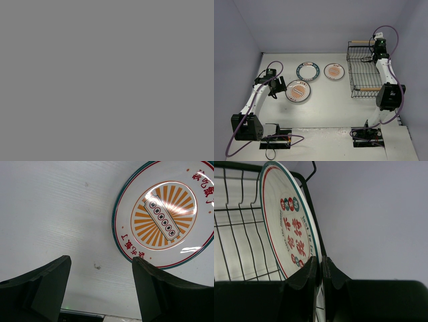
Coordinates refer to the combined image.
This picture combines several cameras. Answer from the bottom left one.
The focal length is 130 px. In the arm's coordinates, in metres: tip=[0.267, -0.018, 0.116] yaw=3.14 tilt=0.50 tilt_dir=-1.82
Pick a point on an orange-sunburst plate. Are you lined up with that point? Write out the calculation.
Orange-sunburst plate: pixel (164, 216)
Where the gripper would land: (95, 231)
Error right in the picture ≈ 0.120 m
Error up in the picture ≈ 0.028 m
Picture right, in the arm's axes = (cos(yaw), sin(yaw)) = (cos(3.14), sin(3.14)) = (-1.000, 0.002)
Picture up, in the arm's axes = (-sin(yaw), cos(yaw)) = (-0.002, -1.000)
Move = error right × picture right + error up × picture up = 0.120 × (-1.000, 0.002) + 0.028 × (-0.002, -1.000) = (-0.120, -0.028) m
Target = tip + move = (0.267, -0.018) + (-0.120, -0.028) = (0.147, -0.046) m
Distance to move = √((-0.120)² + (-0.028)²) = 0.123 m
Lined up (within 0.02 m)? 0.123 ≥ 0.02, so no
